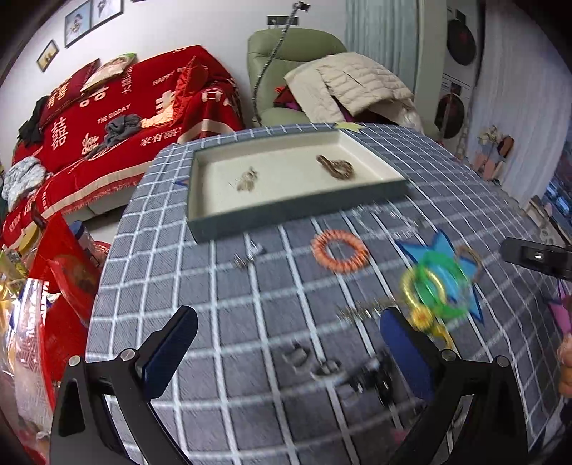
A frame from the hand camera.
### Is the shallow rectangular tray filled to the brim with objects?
No, it's mostly empty.

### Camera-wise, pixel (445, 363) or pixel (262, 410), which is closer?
pixel (445, 363)

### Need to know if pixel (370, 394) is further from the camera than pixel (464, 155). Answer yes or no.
No

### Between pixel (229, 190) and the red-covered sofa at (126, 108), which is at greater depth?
red-covered sofa at (126, 108)

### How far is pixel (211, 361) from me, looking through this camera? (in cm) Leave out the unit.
14.9

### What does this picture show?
A gripper's dark fingers reach over a grey checked surface holding a shallow tray, bracelet-like rings and other small items, with a red-covered sofa and a green armchair in the room behind.

